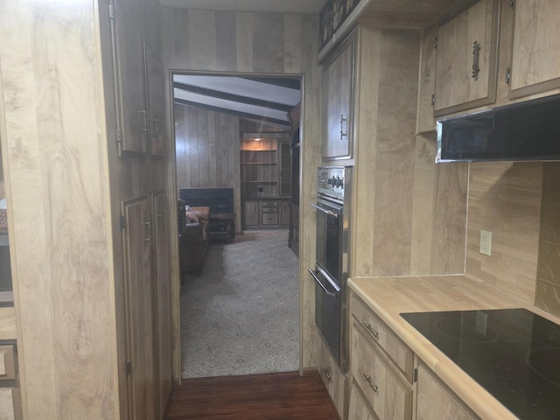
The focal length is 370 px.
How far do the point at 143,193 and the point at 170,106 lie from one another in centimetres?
91

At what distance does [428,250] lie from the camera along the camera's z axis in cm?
202

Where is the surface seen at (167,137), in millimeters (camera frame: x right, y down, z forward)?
(-763, -490, 2484)

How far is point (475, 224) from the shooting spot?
6.09 feet

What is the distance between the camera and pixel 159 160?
2.28 meters

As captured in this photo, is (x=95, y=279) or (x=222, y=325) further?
(x=222, y=325)

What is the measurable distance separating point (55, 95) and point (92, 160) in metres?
0.25

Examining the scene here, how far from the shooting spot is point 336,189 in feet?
7.06

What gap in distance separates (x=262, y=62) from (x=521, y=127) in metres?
1.95

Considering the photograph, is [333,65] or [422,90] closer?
[422,90]

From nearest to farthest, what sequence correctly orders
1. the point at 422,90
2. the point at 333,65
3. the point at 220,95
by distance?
the point at 422,90 < the point at 333,65 < the point at 220,95

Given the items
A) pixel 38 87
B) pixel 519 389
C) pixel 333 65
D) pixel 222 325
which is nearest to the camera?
pixel 519 389

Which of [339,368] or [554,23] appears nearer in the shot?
[554,23]

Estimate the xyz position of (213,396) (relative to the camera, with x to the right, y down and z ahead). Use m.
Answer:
(-0.46, 1.28, 2.51)

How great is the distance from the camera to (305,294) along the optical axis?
109 inches

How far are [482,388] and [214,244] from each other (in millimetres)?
6769

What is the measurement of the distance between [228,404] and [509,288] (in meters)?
1.84

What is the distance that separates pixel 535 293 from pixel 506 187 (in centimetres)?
47

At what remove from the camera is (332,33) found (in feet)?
7.11

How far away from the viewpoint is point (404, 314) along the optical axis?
1.44 metres

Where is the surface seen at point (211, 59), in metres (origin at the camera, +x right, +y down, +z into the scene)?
(-0.47, -1.03, 2.49)

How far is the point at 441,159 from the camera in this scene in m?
1.29

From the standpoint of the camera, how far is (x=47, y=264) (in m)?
1.34
